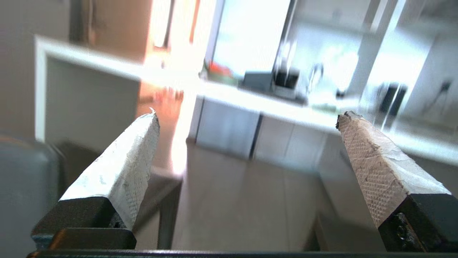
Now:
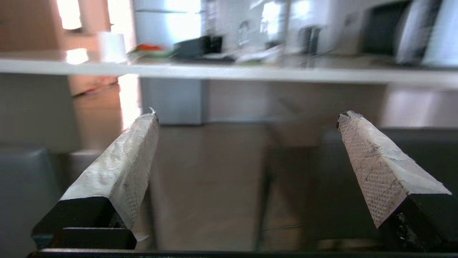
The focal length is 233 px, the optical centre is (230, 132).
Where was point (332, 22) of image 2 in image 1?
[423, 84]
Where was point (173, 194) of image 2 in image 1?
[198, 226]
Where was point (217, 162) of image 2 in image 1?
[254, 205]
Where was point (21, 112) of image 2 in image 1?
[82, 104]
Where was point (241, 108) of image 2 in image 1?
[293, 152]
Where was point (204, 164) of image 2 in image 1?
[239, 202]
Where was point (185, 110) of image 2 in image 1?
[235, 139]
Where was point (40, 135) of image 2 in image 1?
[93, 129]
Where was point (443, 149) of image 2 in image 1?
out of view
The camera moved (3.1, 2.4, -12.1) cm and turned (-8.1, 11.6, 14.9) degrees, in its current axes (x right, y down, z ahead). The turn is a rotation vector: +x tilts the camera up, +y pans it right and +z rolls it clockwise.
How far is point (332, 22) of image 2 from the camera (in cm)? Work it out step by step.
Same point in image 1: (423, 84)
Lens distortion: small
With the camera's turn undone = (423, 84) rotated by (8.1, -11.6, -14.9) degrees = (341, 18)
Disparity in x = 341 - 332 = 9 px, too small to triangulate
Depth ≈ 232.3 cm
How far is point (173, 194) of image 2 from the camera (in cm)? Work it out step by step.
Same point in image 1: (198, 226)
Lens distortion: small
With the camera's turn undone = (198, 226) rotated by (8.1, -11.6, -14.9) degrees = (173, 204)
Disparity in y = 204 - 194 = 10 px
Pixels from centre = 204 - 132 = 72 px
Depth = (focal length · move down - pixels from centre · move ahead) / disparity = (233 · 2.4 - 72 · (-12.1)) / 10 = (559.2 - (-871.2)) / 10 = 1430.4 / 10 = 143.0 cm
